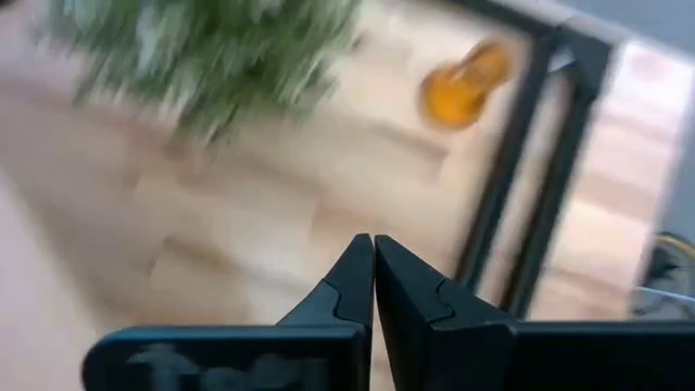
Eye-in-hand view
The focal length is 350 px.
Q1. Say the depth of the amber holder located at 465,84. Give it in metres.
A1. Close to 0.350 metres.

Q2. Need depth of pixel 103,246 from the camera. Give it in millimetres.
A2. 342 millimetres.

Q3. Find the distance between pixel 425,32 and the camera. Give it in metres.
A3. 0.362 metres.

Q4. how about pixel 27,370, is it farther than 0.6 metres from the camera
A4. no

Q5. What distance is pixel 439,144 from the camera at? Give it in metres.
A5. About 0.357 metres.

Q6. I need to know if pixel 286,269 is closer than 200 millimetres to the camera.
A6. no

